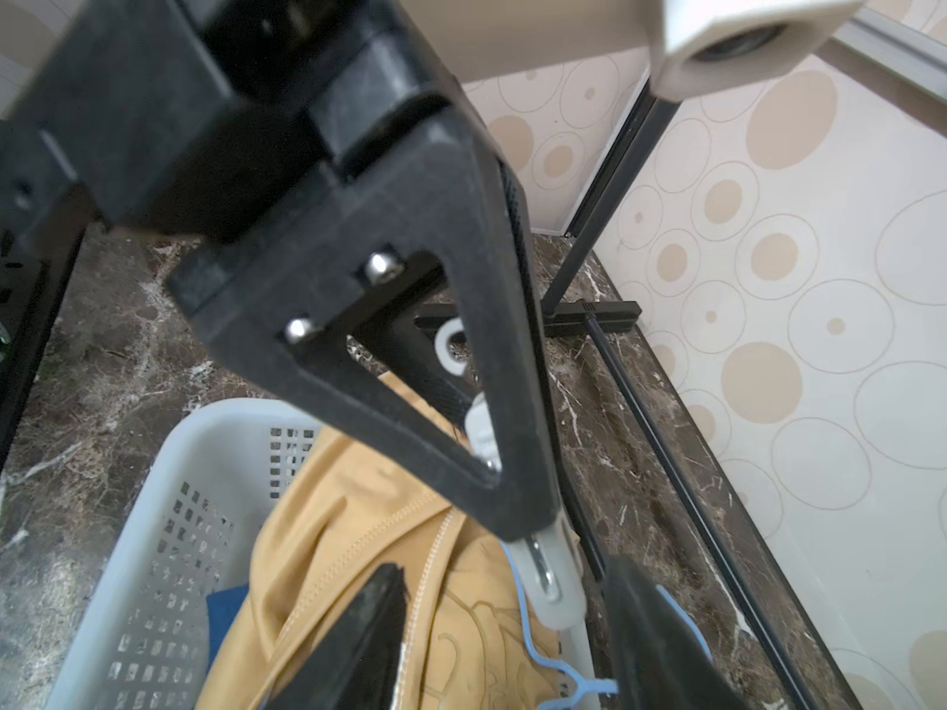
How far off is the basket @ (232,454) from whoever took this picture? around 270 millimeters
How far left/right must the TCP travel to sit in line with the basket @ (232,454)? 188 millimeters left
